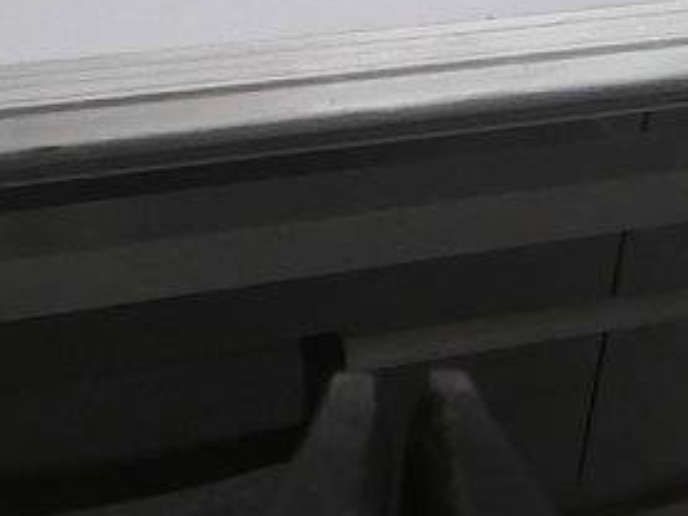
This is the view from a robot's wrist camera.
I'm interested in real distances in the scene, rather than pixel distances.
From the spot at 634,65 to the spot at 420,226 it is 61mm.
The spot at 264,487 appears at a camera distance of 389mm.
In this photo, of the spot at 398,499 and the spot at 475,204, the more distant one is the spot at 475,204.
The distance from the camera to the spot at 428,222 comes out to 279mm.
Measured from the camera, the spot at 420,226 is 280mm away.
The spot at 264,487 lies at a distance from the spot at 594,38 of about 194mm.
